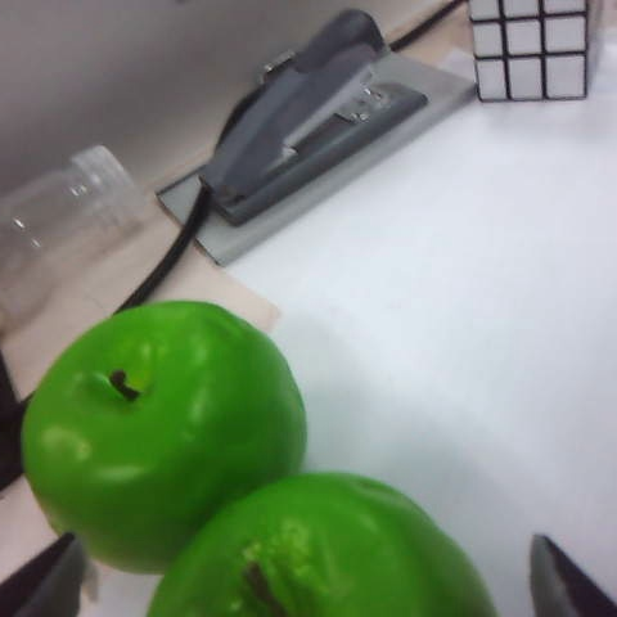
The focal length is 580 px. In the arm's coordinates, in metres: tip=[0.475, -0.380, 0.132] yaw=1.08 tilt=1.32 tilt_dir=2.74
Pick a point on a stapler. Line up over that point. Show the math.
Stapler: pixel (339, 102)
Going straight down, the gripper lands at: (349, 596)
Offset right in the image ≈ -0.019 m
Offset up in the image ≈ 0.260 m
Image right, in the arm's axes = (cos(yaw), sin(yaw)) = (cos(1.08), sin(1.08)) = (0.471, 0.882)
Image up, in the arm's axes = (-sin(yaw), cos(yaw)) = (-0.882, 0.471)
Move = offset right * image right + offset up * image up = -0.019 * (0.471, 0.882) + 0.260 * (-0.882, 0.471) = (-0.238, 0.106) m
Goal = tip + move = (0.475, -0.380) + (-0.238, 0.106) = (0.237, -0.274) m
Length of the move = sqrt((-0.238)^2 + 0.106^2) = 0.261 m
Lined up before moving (within 0.02 m)? 0.261 >= 0.02, so no
